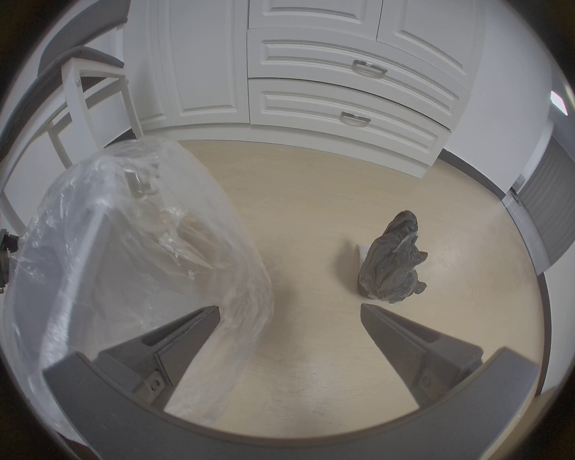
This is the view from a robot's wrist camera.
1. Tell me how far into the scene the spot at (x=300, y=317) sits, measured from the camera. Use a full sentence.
The distance from the camera to the spot at (x=300, y=317) comes out to 24.1 cm.
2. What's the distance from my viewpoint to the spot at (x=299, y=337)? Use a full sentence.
The distance from the camera to the spot at (x=299, y=337) comes out to 22.1 cm.
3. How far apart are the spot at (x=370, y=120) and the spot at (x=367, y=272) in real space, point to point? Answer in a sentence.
The 3D distance between the spot at (x=370, y=120) and the spot at (x=367, y=272) comes to 54.5 cm.
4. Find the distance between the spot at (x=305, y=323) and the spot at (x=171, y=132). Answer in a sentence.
The actual distance between the spot at (x=305, y=323) and the spot at (x=171, y=132) is close to 99.3 cm.
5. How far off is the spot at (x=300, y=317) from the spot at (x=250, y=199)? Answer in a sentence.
The distance separating the spot at (x=250, y=199) and the spot at (x=300, y=317) is roughly 30.5 cm.
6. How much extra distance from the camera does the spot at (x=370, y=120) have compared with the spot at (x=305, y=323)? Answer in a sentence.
The spot at (x=370, y=120) is farther from the camera than the spot at (x=305, y=323) by 20.8 cm.
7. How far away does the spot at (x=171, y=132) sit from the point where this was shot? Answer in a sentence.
The distance between the lens and the spot at (x=171, y=132) is 60.9 cm.
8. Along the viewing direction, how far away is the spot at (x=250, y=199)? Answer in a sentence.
From where the picture was taken, the spot at (x=250, y=199) is about 40.2 cm away.
